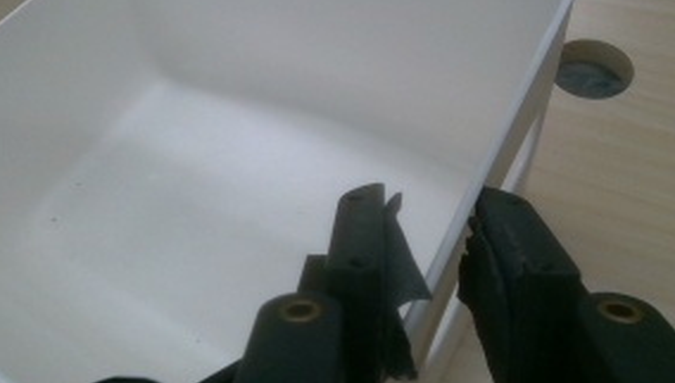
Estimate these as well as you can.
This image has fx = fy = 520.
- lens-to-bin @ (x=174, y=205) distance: 28.9cm
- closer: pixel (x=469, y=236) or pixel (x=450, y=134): Pixel (x=469, y=236)
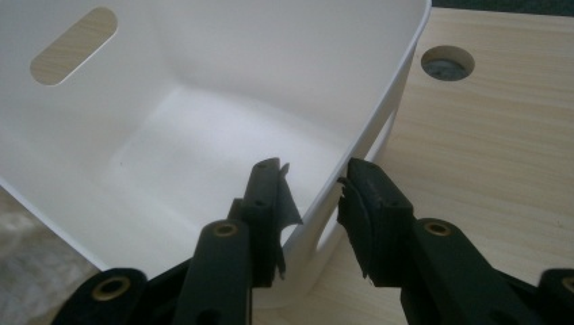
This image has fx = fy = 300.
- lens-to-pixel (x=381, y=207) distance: 7.2cm
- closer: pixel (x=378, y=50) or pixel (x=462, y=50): Pixel (x=378, y=50)
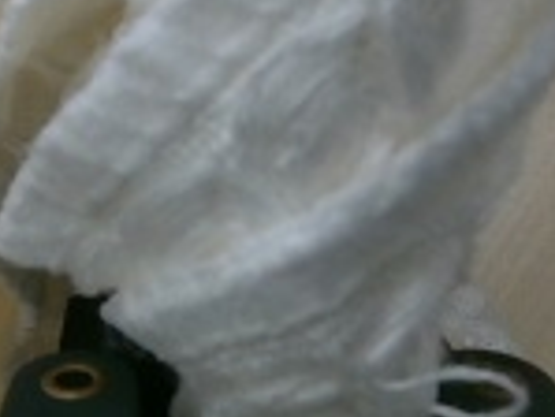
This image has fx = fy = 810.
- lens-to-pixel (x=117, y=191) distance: 6.6cm
